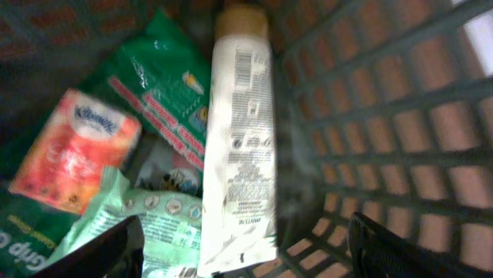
TCP lateral offset to the barcode at [243, 56]: 0.1 inches left
TCP lateral offset to the green printed packet at [168, 211]: 2.3 inches left
TCP approach distance the green printed packet at [168, 211]: 2.9 inches
tool tip to the barcode at [243, 56] along axis: 5.3 inches
up-down alignment to the barcode at [243, 56], tool frame: 1.7 inches up
